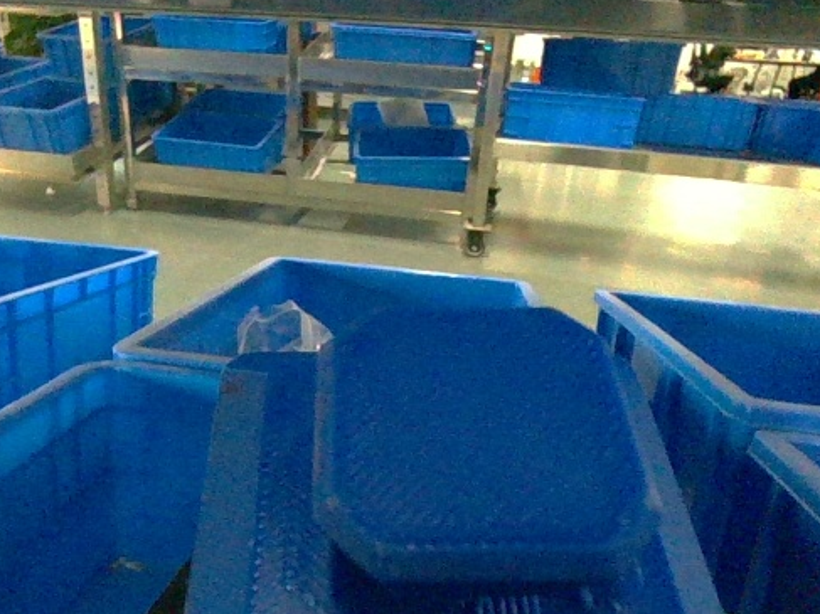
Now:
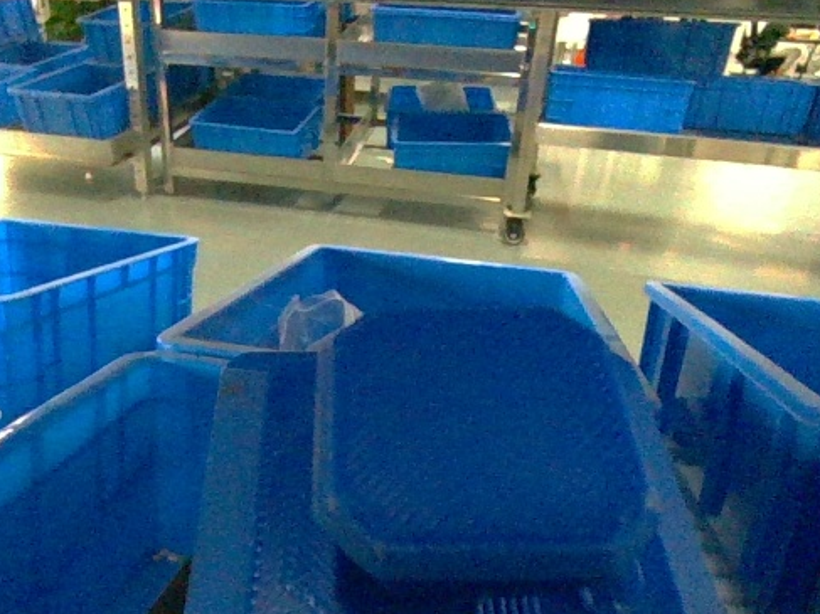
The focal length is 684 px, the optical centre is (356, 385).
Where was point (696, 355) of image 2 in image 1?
[640, 359]
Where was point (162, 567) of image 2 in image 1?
[119, 575]
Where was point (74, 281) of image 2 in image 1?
[32, 294]
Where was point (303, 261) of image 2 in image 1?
[263, 273]
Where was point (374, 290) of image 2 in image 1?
[333, 300]
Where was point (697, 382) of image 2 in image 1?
[642, 385]
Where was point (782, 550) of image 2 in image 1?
[717, 542]
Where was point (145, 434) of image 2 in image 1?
[101, 443]
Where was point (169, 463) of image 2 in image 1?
[125, 471]
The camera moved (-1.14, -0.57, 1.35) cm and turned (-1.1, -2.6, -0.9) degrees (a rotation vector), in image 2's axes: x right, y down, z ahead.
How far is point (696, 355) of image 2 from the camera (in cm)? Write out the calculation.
Match in image 1: (640, 359)
Lens distortion: small
With the camera's turn undone = (640, 359) rotated by (1.1, 2.6, 0.9) degrees = (678, 350)
Parallax in x = 678 - 696 = -18 px
Pixels from centre = 678 - 356 = 322 px
Depth = (focal length · move right - pixels from centre · move ahead) / parallax = (684 · (-1.14) - 322 · 1.35) / (-18) = (-779.76 - 434.7) / (-18) = -1214.46 / (-18) = 67.5 cm
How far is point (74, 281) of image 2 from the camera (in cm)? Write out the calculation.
Match in image 1: (32, 294)
Lens distortion: small
With the camera's turn undone = (32, 294) rotated by (1.1, 2.6, 0.9) degrees = (70, 278)
Parallax in x = 70 - 74 = -4 px, too small to triangulate
Depth ≈ 65.9 cm
